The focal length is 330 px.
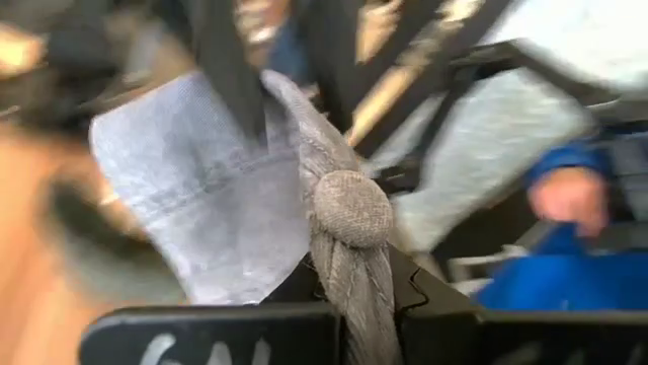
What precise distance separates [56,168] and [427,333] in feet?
1.740

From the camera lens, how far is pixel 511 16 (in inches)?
79.93

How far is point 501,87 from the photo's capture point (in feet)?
6.872

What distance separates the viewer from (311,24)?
0.127m

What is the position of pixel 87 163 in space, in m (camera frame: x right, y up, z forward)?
(-0.337, 0.030, 0.458)

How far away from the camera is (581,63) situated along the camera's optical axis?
1774mm

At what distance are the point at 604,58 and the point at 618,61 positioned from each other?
59 mm

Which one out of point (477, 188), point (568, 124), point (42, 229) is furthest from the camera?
point (477, 188)

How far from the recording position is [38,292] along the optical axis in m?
0.334

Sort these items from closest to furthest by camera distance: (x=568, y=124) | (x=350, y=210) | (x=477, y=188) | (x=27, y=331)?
(x=350, y=210)
(x=27, y=331)
(x=568, y=124)
(x=477, y=188)

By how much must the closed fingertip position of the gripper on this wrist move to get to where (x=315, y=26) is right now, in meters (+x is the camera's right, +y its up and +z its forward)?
(-0.014, 0.079, 0.015)

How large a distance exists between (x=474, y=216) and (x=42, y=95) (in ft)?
7.264

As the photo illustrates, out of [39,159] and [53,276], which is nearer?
[53,276]

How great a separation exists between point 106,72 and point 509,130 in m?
2.175

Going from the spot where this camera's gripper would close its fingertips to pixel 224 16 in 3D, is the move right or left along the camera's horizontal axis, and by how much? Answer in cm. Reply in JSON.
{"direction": "left", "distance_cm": 4.2}

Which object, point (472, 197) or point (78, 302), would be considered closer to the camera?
point (78, 302)

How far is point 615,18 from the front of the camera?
1692 mm

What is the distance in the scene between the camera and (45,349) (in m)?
0.309

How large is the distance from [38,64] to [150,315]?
53.4cm

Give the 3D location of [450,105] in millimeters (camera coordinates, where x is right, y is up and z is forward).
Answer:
(248, 159, 655)

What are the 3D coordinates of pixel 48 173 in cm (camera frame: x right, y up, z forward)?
(-35.7, 1.4, 41.6)

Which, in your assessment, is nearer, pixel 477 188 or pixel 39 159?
pixel 39 159

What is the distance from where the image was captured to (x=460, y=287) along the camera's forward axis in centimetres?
159.7

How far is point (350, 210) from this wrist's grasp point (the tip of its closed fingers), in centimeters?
3.9

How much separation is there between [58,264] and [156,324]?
1.428 ft

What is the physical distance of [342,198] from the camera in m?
0.075

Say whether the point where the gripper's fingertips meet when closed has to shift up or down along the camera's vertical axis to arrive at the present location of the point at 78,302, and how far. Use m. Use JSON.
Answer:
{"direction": "down", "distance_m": 0.106}
